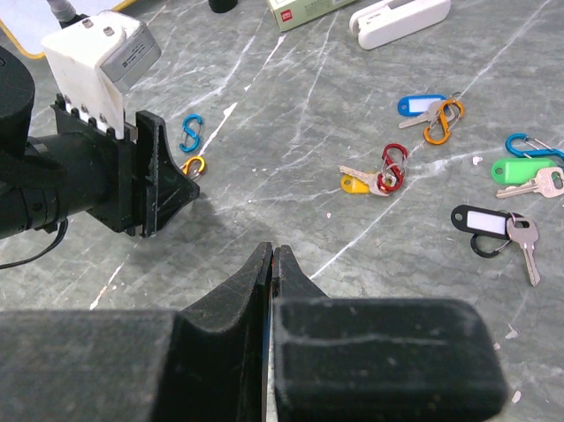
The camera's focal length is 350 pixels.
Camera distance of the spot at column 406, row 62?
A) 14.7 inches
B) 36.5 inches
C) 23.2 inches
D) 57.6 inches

A

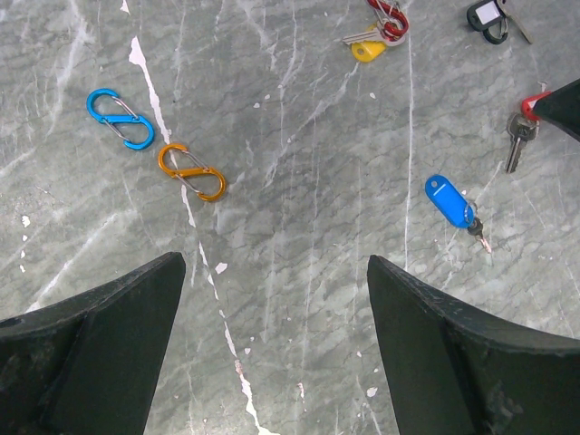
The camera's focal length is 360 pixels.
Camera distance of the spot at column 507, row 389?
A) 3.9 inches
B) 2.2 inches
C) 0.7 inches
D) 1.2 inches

B

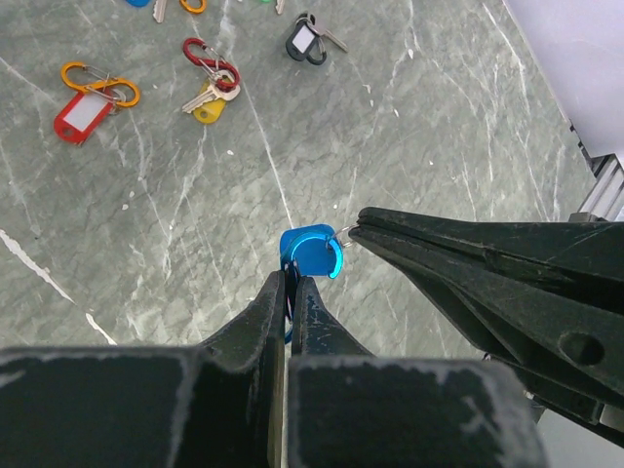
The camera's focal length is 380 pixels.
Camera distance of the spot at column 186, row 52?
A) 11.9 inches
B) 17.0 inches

A

